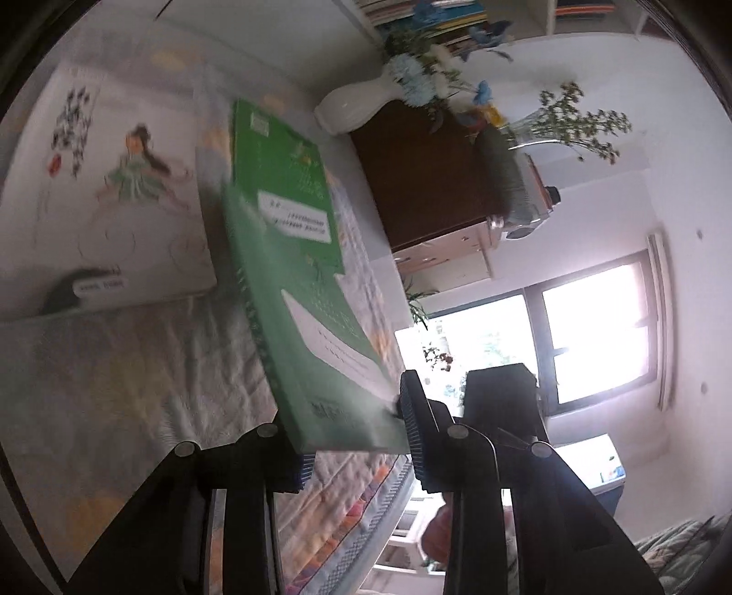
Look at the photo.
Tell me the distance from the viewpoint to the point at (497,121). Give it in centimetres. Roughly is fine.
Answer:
62 centimetres
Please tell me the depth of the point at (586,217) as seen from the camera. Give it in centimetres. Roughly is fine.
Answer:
131 centimetres
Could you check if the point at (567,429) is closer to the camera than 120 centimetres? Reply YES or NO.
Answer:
NO
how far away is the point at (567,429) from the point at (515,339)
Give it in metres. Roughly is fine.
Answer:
0.91 metres
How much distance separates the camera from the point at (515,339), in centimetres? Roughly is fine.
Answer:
181 centimetres
